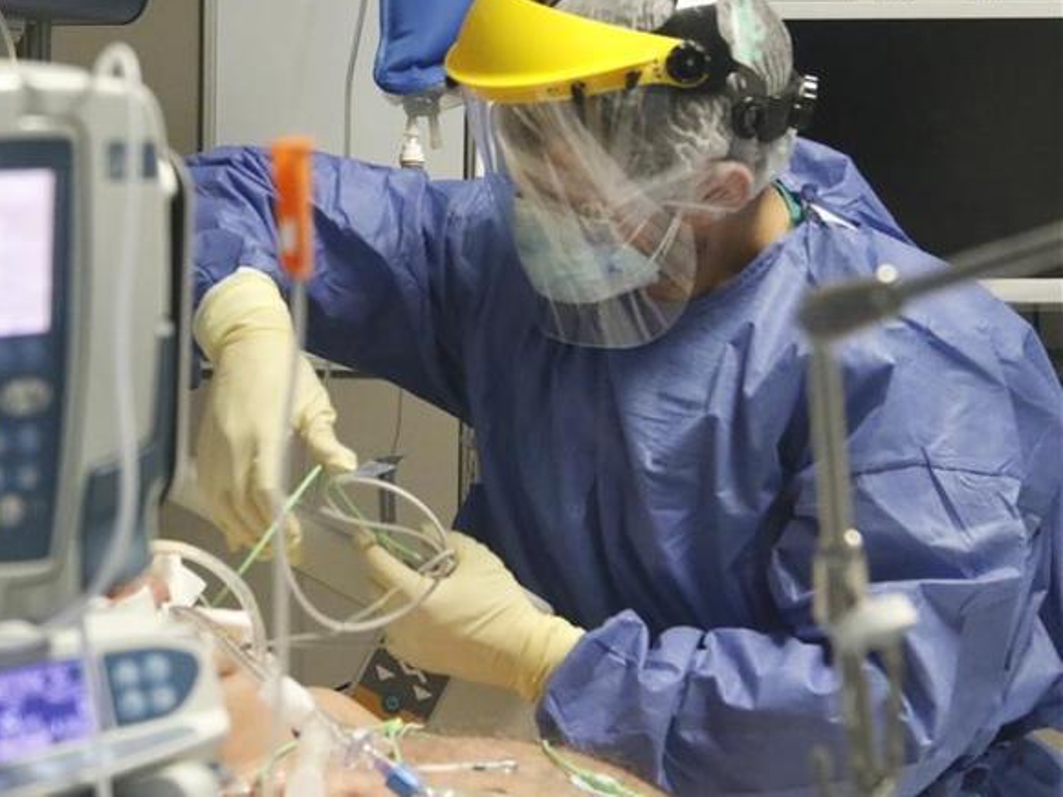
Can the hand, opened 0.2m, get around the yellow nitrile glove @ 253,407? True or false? True
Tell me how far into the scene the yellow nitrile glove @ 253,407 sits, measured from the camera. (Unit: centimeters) It's about 189.7cm away.
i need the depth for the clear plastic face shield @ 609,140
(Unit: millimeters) Approximately 1877mm.
